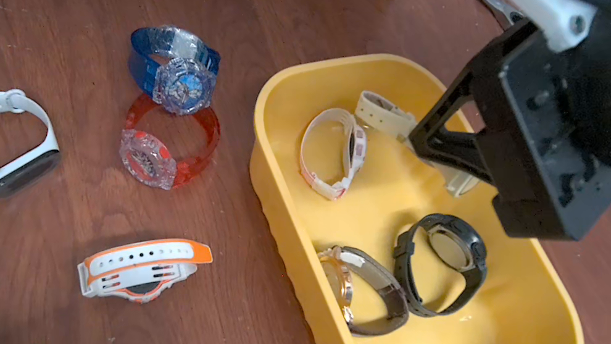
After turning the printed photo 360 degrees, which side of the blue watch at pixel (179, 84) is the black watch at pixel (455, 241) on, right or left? Right.
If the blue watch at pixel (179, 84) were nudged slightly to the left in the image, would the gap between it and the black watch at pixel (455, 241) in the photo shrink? No.
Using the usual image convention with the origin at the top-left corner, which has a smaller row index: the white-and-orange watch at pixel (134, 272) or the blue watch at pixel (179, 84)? The blue watch.
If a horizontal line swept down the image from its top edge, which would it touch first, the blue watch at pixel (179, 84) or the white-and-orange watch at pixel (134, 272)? The blue watch.
